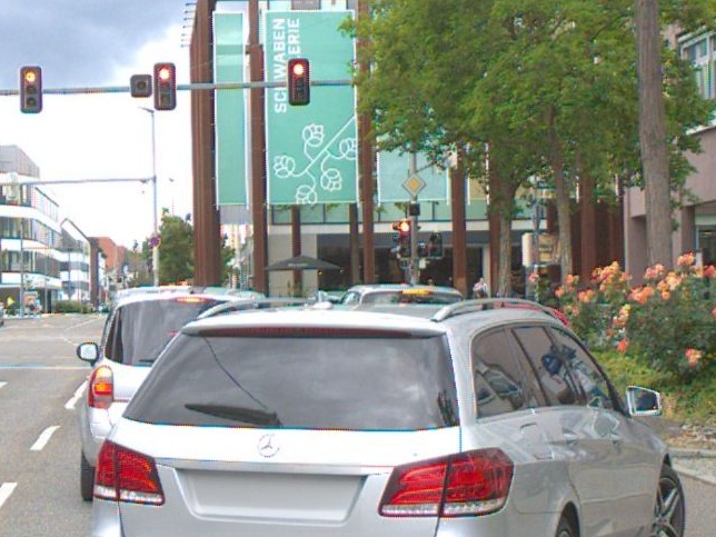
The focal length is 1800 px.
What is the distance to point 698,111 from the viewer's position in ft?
116

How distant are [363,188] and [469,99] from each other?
44768 millimetres

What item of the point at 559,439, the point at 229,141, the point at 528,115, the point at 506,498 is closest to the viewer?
the point at 506,498

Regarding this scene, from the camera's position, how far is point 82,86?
40.6 metres

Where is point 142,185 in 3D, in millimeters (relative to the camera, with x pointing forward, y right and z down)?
(71222, -8598, -3171)

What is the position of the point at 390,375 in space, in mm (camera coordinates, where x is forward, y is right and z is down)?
(6685, 119, 377)

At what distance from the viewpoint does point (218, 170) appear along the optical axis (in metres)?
71.1

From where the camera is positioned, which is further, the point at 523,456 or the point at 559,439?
the point at 559,439

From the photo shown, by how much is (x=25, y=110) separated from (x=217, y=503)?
34996 millimetres

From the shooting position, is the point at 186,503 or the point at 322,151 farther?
the point at 322,151

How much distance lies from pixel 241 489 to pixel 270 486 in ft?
0.47

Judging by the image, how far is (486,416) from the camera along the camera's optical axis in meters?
6.75

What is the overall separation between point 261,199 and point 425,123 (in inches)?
1525

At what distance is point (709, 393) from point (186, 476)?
15063mm

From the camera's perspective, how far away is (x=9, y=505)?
1290 cm

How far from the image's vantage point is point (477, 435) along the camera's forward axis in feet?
21.7

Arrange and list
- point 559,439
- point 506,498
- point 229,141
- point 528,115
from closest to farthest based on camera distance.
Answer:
point 506,498
point 559,439
point 528,115
point 229,141

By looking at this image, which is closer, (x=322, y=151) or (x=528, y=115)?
(x=528, y=115)

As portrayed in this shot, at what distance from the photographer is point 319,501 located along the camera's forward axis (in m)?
6.64

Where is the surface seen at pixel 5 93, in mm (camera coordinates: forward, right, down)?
(40686, -8086, -3811)

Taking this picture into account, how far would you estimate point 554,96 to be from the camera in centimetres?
2783

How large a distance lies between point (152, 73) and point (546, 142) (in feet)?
37.2

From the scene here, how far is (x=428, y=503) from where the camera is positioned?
21.6 feet
